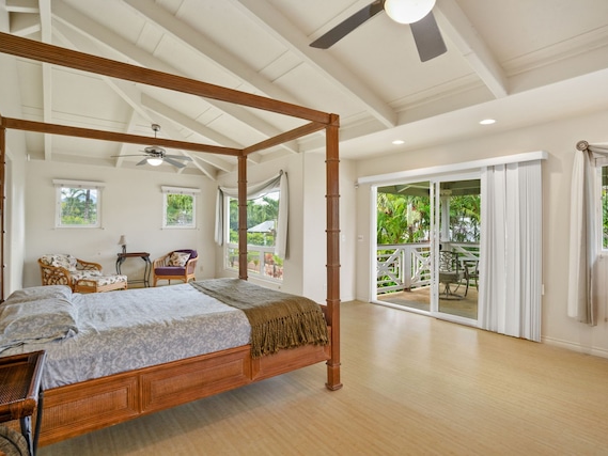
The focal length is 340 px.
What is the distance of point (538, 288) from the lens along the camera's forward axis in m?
3.71

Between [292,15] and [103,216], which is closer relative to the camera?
[292,15]

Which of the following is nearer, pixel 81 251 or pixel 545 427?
pixel 545 427

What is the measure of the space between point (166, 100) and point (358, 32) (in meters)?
3.38

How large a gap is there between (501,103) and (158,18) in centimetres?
320

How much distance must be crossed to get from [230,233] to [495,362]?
6017 mm

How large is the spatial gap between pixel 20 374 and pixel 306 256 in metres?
4.09

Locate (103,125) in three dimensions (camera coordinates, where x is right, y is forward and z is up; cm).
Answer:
(-340, 596, 174)

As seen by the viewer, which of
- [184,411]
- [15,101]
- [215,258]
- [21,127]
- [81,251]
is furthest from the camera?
[215,258]

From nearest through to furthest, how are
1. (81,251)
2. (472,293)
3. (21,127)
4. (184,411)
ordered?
(184,411), (21,127), (472,293), (81,251)

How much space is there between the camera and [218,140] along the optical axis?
5.82m

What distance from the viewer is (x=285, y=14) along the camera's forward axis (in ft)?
9.47

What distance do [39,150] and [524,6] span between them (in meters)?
7.45

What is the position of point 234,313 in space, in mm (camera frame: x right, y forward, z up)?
(-512, 2573, -634)

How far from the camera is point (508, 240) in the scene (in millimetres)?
3957

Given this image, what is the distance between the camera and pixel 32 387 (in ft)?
4.15

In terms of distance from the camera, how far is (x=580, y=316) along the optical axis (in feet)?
10.9

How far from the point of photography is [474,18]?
2552 mm

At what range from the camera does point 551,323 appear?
365cm

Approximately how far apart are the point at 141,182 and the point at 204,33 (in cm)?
479

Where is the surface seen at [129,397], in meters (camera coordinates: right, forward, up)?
(-1.04, 2.09, -1.01)

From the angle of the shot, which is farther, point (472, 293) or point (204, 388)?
point (472, 293)

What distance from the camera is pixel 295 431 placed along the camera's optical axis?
2222mm
